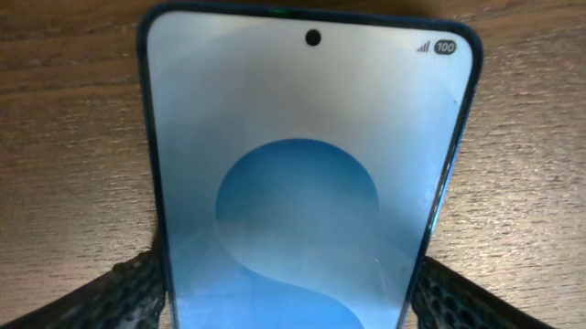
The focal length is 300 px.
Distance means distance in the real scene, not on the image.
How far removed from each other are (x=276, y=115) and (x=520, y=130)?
6.9cm

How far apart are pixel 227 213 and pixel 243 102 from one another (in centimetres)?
3.0

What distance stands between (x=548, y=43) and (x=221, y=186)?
90 mm

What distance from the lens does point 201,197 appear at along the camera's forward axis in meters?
0.078

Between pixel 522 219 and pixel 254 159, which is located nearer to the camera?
pixel 254 159

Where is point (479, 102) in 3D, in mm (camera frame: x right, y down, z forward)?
(50, -17, 80)

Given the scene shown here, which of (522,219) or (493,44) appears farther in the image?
(522,219)

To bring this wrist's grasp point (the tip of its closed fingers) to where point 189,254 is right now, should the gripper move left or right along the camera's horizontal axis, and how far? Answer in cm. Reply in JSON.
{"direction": "left", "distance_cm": 2.9}

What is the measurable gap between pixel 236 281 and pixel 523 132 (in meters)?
0.093

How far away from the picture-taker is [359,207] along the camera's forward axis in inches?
3.12

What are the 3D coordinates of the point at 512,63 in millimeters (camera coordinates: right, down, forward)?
(56, -26, 76)

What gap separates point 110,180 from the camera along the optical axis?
87mm

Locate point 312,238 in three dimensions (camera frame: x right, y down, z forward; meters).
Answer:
(0.005, 0.021, 0.083)

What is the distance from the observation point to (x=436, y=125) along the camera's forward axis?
0.070 meters

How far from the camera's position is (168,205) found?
7.9 cm

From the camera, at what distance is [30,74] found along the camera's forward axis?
7.6 centimetres

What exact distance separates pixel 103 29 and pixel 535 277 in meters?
0.153

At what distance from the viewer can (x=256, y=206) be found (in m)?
0.079

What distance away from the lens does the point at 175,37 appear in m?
0.063

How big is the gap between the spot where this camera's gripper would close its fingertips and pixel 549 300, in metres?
0.096

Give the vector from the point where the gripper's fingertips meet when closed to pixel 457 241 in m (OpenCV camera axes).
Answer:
(0.055, -0.008, 0.002)

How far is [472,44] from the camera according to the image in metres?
0.063

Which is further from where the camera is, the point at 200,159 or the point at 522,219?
the point at 522,219
